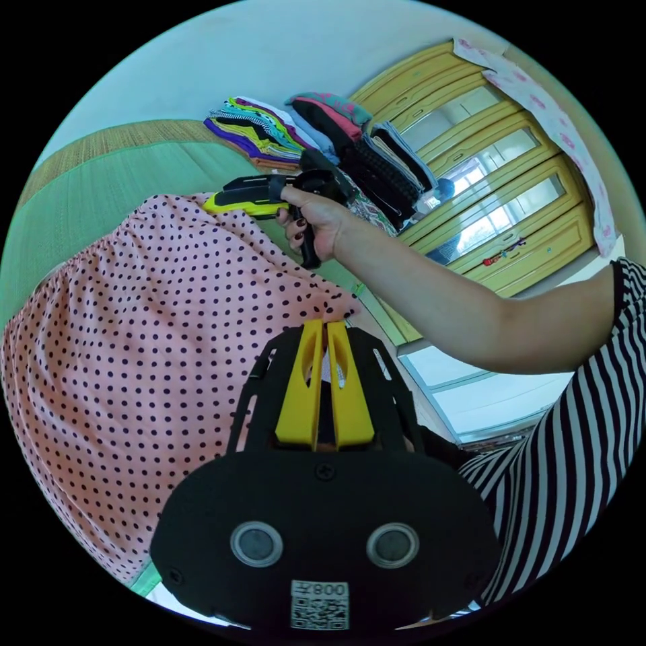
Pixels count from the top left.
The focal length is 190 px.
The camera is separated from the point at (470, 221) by 43 inches.
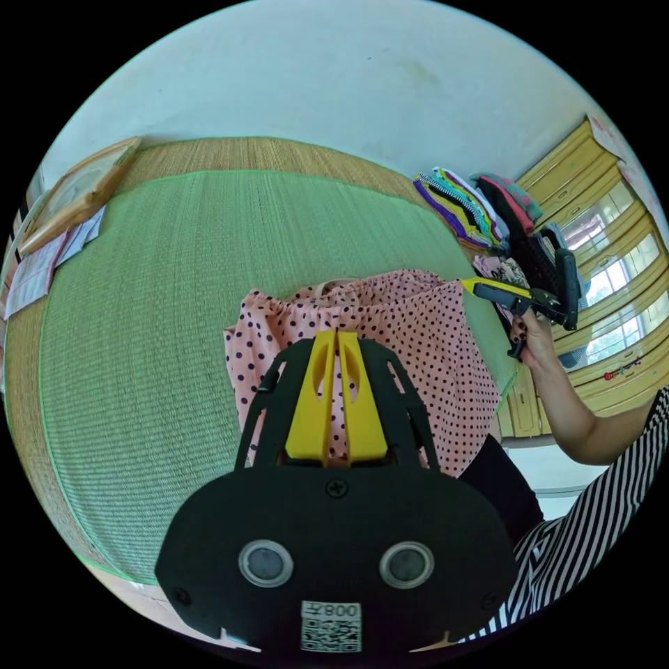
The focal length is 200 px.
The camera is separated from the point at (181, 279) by 10 inches.
